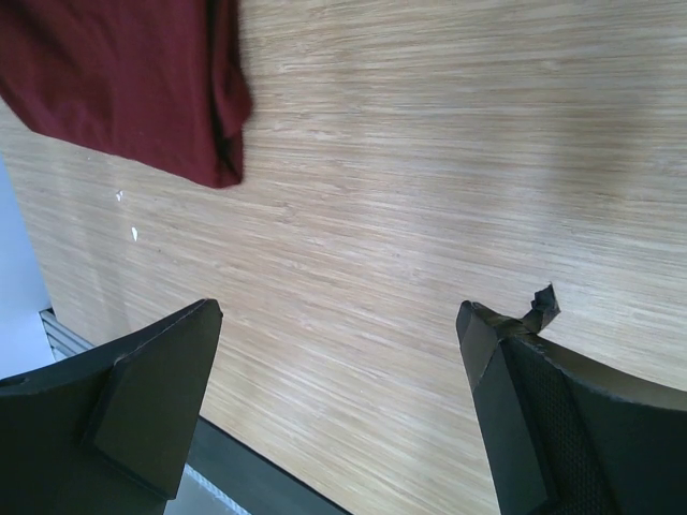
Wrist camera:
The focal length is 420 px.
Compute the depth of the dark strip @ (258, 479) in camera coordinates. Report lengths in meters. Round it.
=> 0.46 m
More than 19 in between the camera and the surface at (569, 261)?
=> no
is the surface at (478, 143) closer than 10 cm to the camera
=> no
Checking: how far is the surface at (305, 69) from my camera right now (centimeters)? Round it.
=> 25 cm
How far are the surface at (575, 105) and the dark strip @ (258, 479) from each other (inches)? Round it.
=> 18 in
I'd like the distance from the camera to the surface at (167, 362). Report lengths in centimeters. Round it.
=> 11 cm
